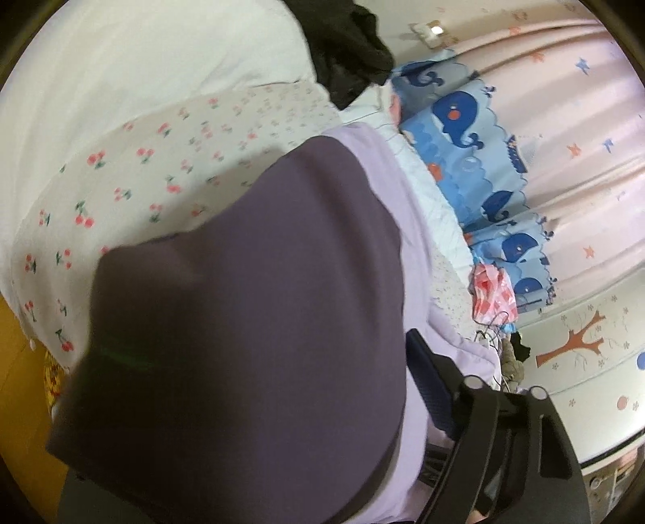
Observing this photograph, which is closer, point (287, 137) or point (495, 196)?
point (287, 137)

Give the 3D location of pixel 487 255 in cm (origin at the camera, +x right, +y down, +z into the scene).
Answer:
(81.7, -7.3, 104.7)

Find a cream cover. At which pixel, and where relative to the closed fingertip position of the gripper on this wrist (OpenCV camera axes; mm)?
[169,169], offset (-115, -110, 20)

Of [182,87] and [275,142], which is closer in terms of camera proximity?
[182,87]

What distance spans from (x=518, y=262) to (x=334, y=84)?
1.292 meters

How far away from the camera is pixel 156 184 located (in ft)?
0.458

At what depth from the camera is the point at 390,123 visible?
81.2cm

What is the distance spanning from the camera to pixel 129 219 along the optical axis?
120mm

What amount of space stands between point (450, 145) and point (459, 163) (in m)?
0.096

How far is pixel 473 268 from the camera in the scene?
971mm

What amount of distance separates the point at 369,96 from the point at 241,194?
73.7 centimetres

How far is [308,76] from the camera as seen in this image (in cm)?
44.2

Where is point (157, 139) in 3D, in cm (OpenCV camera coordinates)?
(-13.0, -10.2, 14.3)

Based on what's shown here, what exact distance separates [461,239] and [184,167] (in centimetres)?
106.1

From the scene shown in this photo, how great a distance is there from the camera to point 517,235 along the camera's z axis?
945 millimetres

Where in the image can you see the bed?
(121, 61)

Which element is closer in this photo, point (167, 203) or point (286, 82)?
point (167, 203)

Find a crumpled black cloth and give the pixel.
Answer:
(347, 44)

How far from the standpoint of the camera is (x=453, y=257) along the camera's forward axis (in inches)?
34.08

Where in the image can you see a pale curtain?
(564, 121)

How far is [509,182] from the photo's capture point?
90.8 centimetres
